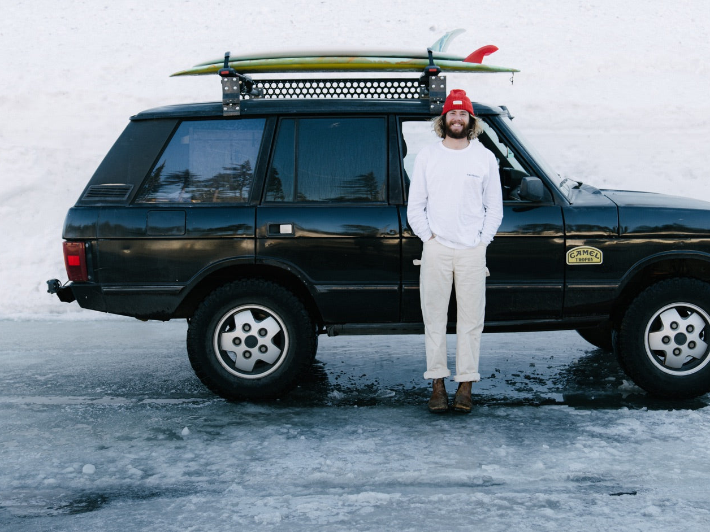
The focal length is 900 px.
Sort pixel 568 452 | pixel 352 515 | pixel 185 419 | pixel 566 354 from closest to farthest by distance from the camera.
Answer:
pixel 352 515 < pixel 568 452 < pixel 185 419 < pixel 566 354

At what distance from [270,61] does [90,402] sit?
8.06 feet

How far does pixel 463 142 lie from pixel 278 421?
1.96m

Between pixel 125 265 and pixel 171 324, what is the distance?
309cm

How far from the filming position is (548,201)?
555cm

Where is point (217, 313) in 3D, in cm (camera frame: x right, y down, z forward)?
(-84, 29, 567)

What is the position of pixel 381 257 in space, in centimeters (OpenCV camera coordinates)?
(16, -5, 560)

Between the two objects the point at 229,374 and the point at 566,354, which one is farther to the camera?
the point at 566,354

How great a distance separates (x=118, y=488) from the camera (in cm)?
431

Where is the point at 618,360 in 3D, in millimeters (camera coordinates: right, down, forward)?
(1687, 603, 5677)

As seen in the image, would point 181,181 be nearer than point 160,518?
No

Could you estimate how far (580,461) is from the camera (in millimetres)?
4447

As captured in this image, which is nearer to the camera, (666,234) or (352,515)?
(352,515)

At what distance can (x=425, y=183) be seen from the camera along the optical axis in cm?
524

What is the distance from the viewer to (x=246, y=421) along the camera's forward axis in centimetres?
538

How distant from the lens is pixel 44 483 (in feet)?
14.5

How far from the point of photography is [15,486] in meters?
4.39

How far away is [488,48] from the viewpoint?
5873 millimetres

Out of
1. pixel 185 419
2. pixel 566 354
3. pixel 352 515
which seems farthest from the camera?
pixel 566 354

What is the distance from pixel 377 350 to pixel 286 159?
2190mm

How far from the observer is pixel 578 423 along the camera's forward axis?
5.10 metres

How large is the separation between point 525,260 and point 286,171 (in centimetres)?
159

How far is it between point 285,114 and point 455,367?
227 cm
